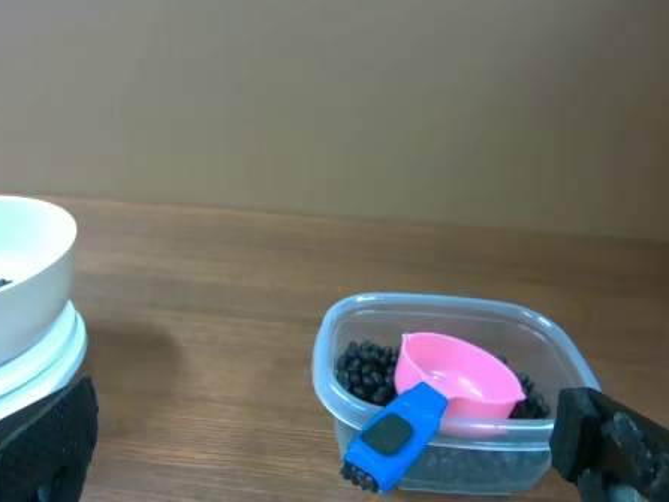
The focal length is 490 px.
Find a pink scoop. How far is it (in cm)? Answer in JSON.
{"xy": [443, 361], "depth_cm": 31.4}
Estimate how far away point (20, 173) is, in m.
0.630
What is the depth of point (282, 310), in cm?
44.0
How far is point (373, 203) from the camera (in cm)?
62.8
